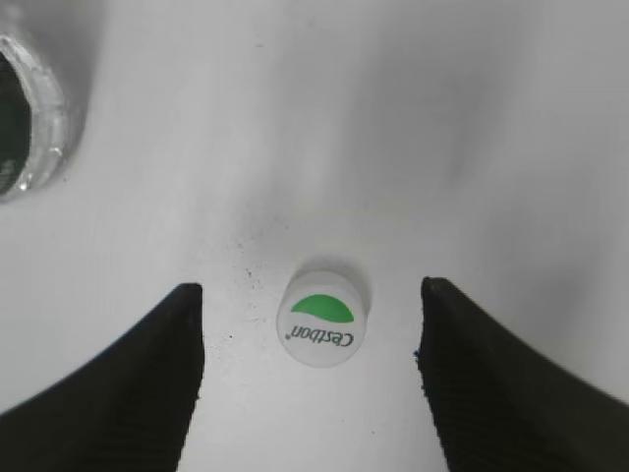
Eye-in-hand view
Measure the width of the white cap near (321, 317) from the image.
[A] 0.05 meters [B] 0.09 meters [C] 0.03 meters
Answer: C
